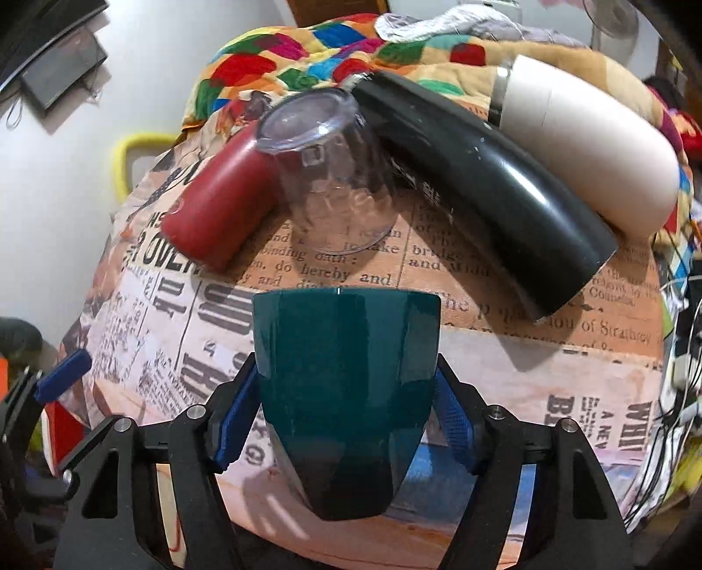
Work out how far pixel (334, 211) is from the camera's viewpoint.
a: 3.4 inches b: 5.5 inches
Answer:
b
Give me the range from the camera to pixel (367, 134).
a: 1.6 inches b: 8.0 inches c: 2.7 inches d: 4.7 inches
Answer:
d
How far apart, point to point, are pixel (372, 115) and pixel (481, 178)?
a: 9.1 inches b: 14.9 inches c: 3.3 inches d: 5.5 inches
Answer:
c
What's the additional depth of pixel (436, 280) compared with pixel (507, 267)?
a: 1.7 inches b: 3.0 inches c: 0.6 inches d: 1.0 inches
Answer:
a
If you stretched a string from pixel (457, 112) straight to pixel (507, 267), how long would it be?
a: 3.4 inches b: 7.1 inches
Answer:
a
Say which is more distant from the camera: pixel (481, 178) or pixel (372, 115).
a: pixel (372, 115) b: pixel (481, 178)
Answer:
a
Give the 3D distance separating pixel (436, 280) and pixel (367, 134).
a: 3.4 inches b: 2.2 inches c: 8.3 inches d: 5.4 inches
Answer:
a
